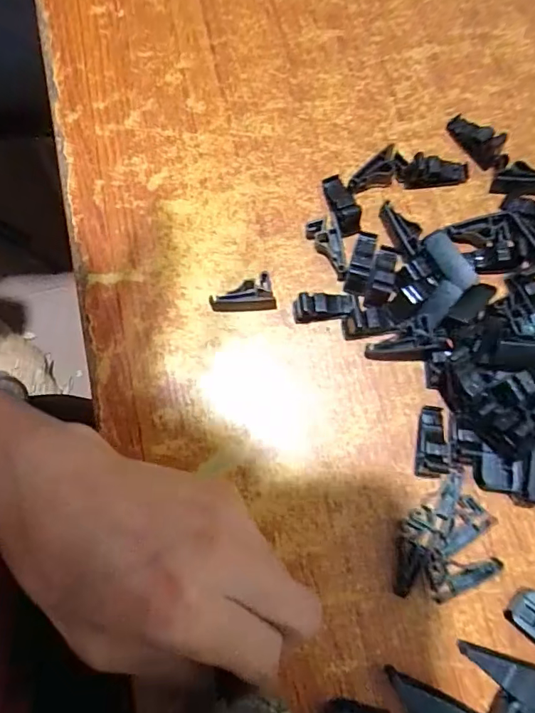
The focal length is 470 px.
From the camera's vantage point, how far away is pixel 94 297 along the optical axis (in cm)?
22.8

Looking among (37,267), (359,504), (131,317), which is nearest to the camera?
(359,504)

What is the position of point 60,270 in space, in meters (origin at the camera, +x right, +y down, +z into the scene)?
(-0.380, -0.158, 0.857)

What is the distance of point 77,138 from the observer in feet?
0.801

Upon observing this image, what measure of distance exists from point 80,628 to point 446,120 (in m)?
0.272

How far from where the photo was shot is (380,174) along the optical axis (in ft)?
0.735

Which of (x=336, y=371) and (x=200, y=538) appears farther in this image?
(x=336, y=371)

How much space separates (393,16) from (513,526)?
26.1cm

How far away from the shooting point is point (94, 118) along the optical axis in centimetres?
24.5

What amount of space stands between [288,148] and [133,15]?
0.397ft

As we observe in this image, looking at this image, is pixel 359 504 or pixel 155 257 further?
pixel 155 257

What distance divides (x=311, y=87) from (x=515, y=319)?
0.508ft

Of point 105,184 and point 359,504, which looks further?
point 105,184

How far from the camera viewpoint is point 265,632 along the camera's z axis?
0.517 feet

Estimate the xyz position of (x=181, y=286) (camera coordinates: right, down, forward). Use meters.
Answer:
(-0.042, -0.034, 0.226)

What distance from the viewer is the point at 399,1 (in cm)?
25.2

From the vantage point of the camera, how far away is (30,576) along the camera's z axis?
0.515 ft

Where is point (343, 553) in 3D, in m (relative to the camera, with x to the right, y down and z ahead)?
(0.033, 0.085, 0.200)

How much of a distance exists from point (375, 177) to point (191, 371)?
12.8 cm

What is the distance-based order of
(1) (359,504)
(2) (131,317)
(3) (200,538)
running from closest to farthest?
(3) (200,538) → (1) (359,504) → (2) (131,317)

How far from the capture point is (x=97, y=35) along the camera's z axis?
25.6 cm

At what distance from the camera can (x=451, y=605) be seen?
0.194 m

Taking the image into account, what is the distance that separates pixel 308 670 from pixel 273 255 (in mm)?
183
